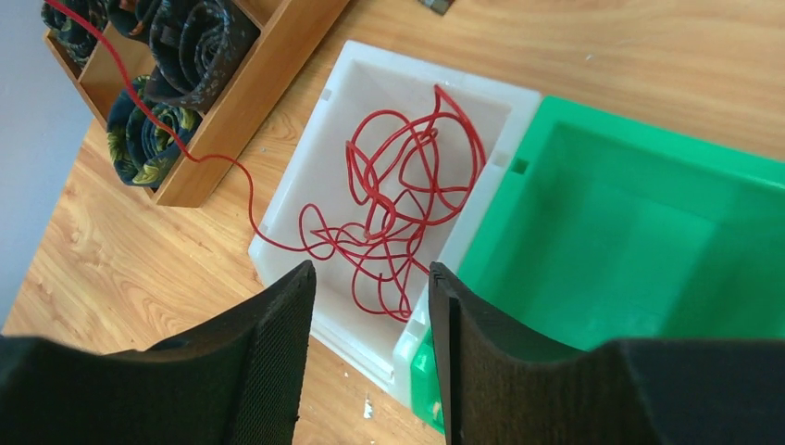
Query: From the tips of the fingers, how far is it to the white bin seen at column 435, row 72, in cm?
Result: 11.5 cm
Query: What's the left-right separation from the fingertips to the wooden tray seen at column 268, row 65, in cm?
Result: left by 9.0 cm
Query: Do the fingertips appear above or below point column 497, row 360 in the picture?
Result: above
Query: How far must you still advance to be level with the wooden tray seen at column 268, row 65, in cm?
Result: 21.4 cm
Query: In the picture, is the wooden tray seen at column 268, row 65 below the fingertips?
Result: no
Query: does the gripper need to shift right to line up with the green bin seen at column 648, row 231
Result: yes
